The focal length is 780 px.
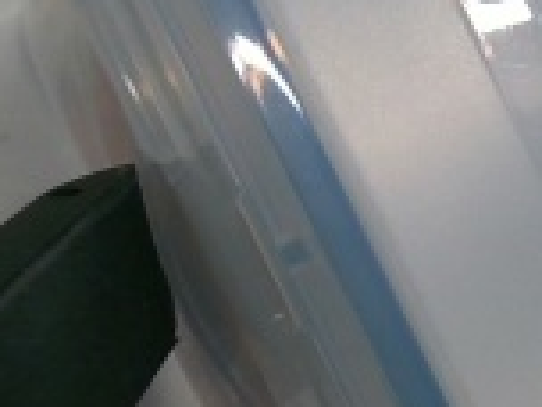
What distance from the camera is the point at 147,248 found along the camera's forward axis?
95mm

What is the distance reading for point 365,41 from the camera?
7.3cm

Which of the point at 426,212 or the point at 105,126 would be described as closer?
the point at 426,212

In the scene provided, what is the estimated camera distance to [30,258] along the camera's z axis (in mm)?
78

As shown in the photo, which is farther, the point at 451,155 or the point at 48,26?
the point at 48,26

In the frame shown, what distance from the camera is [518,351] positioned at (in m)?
0.071

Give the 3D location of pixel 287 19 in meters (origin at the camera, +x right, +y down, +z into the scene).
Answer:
(0.002, -0.016, 0.071)

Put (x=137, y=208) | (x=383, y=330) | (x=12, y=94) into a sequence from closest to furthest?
(x=383, y=330) < (x=137, y=208) < (x=12, y=94)

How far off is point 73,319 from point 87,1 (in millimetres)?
31

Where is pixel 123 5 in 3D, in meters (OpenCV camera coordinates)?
(-0.013, -0.018, 0.074)

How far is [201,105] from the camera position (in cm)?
7.0

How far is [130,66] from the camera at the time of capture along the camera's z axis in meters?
0.077

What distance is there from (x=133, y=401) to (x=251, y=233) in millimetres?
31

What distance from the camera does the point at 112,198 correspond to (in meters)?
0.089

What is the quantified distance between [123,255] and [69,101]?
50 millimetres

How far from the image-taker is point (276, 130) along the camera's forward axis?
2.69 inches

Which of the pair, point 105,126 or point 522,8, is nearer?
point 522,8

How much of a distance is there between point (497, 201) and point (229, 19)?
0.030 m

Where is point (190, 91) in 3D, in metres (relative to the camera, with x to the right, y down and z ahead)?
(-0.007, -0.010, 0.070)

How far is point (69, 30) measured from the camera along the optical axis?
0.442 feet

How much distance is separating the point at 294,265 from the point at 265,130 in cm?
1.2

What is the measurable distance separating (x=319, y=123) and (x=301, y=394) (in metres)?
0.025

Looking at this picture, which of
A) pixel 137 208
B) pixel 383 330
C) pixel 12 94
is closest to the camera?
pixel 383 330
